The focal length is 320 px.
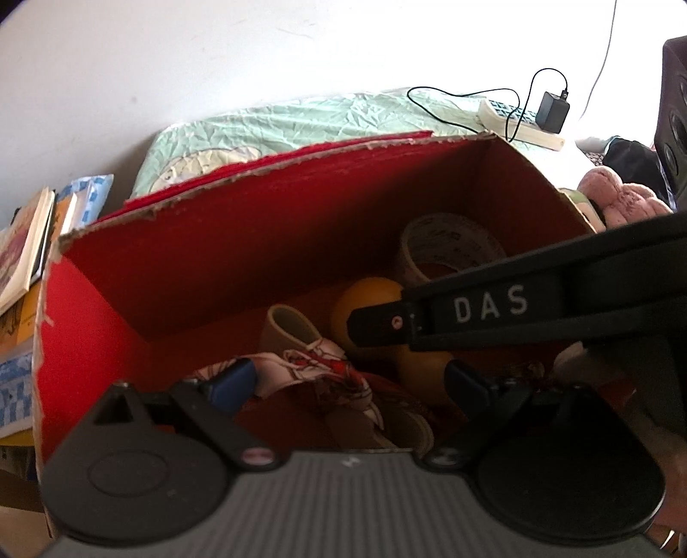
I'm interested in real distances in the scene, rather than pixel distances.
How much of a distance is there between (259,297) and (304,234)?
67 millimetres

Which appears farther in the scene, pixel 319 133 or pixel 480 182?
pixel 319 133

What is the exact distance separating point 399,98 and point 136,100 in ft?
1.49

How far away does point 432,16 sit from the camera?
39.7 cm

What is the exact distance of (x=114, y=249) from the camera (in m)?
0.14

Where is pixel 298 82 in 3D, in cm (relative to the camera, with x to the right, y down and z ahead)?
(-9.4, -34.0, 45.3)

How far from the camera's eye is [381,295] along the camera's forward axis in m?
0.20

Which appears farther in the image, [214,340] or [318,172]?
[214,340]

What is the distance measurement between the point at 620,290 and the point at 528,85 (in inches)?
30.35

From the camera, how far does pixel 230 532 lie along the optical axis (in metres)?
0.04

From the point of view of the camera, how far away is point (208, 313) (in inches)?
8.81

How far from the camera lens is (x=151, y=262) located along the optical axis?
16.1 cm

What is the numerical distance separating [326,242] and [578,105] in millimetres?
884

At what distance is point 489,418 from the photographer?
7.4 cm

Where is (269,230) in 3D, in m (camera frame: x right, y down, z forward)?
(-0.050, -0.033, 0.185)

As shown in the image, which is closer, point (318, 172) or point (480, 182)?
point (318, 172)

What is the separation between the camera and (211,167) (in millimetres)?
356

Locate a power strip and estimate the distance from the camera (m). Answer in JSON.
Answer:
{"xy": [526, 124], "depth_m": 0.424}
